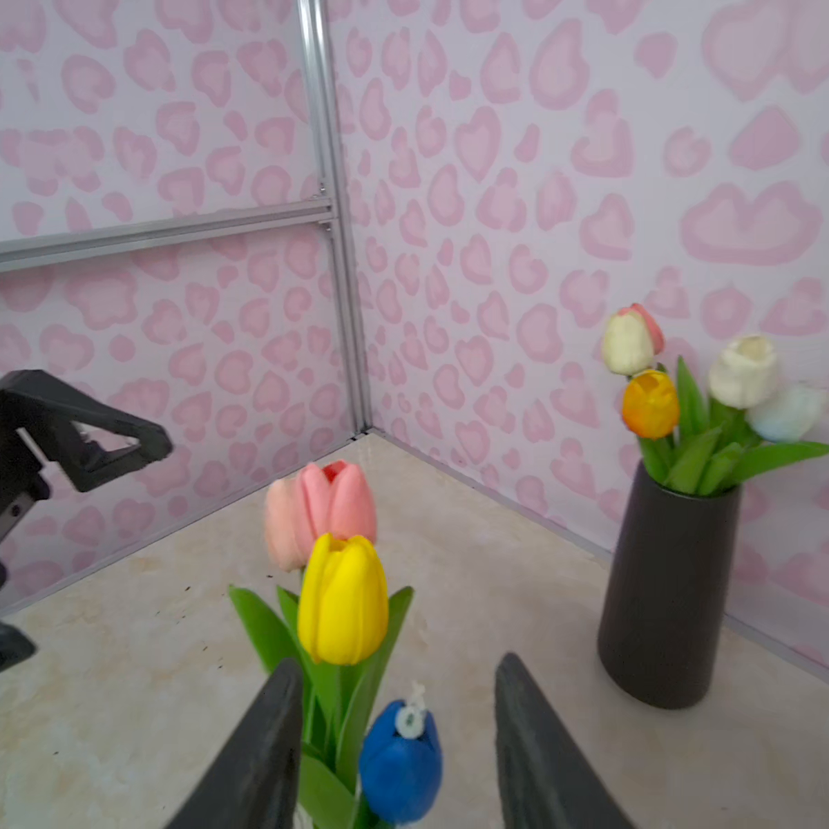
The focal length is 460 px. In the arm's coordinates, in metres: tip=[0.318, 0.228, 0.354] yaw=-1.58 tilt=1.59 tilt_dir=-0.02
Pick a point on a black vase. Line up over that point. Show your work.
Black vase: pixel (665, 597)
Going straight down, the gripper lands: below the picture
Offset right in the picture ≈ 0.204 m
Offset up in the picture ≈ 0.215 m
Picture right, in the arm's axes = (cos(yaw), sin(yaw)) = (cos(-1.58), sin(-1.58)) = (-0.009, -1.000)
Picture up, in the arm's axes = (-sin(yaw), cos(yaw)) = (1.000, -0.009)
Move = offset right × picture right + offset up × picture up = 0.204 × (-0.009, -1.000) + 0.215 × (1.000, -0.009) = (0.213, -0.206) m
Target = tip + move = (0.318, 0.228) + (0.213, -0.206) = (0.531, 0.022) m
Distance to move = √(0.213² + (-0.206)²) = 0.296 m
Already lined up (within 0.02 m)? 0.296 ≥ 0.02, so no
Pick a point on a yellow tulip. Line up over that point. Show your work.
Yellow tulip: pixel (651, 410)
Going straight down, the gripper lands: below the picture
Offset right in the picture ≈ 0.156 m
Offset up in the picture ≈ 0.191 m
Picture right, in the arm's axes = (cos(yaw), sin(yaw)) = (cos(-1.58), sin(-1.58)) = (-0.009, -1.000)
Picture up, in the arm's axes = (-sin(yaw), cos(yaw)) = (1.000, -0.009)
Move = offset right × picture right + offset up × picture up = 0.156 × (-0.009, -1.000) + 0.191 × (1.000, -0.009) = (0.190, -0.158) m
Target = tip + move = (0.318, 0.228) + (0.190, -0.158) = (0.508, 0.070) m
Distance to move = √(0.190² + (-0.158)²) = 0.247 m
Already lined up (within 0.02 m)? 0.247 ≥ 0.02, so no
